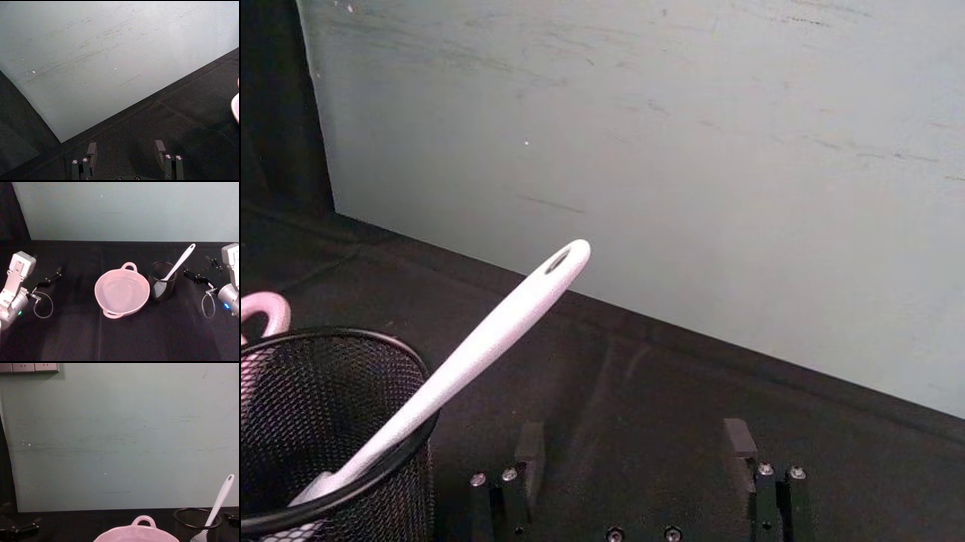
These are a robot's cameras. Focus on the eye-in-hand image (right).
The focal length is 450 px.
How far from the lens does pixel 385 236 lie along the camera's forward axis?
0.449 m

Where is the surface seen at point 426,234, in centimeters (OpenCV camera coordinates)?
(-33.8, -7.2, 85.2)

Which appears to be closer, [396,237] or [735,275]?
[396,237]

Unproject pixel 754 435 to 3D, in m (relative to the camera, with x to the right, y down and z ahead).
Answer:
(0.106, 0.114, 0.309)

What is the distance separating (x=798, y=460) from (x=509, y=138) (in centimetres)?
60.5

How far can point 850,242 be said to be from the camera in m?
0.613

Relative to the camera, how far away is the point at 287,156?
78.8 centimetres

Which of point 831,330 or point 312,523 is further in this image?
point 831,330

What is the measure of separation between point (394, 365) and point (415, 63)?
0.667m

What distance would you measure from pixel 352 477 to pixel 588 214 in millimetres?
596

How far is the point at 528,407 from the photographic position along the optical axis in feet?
0.993

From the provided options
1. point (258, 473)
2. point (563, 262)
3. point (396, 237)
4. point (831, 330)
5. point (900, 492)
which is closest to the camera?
point (563, 262)

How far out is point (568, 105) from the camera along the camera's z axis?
2.151ft

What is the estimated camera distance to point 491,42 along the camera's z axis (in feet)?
2.137

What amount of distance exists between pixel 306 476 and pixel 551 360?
0.166m

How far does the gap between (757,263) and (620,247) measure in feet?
0.705

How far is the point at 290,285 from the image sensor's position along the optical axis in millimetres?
367

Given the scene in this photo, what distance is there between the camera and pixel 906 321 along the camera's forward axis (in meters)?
0.635

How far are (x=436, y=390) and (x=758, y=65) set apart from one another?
0.565 m

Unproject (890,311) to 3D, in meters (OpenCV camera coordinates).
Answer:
(0.416, 0.059, 0.637)

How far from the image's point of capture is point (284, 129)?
766 mm

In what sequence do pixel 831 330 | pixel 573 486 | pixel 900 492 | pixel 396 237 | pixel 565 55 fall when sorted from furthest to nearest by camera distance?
pixel 831 330 → pixel 565 55 → pixel 396 237 → pixel 900 492 → pixel 573 486

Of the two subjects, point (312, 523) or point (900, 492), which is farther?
point (900, 492)
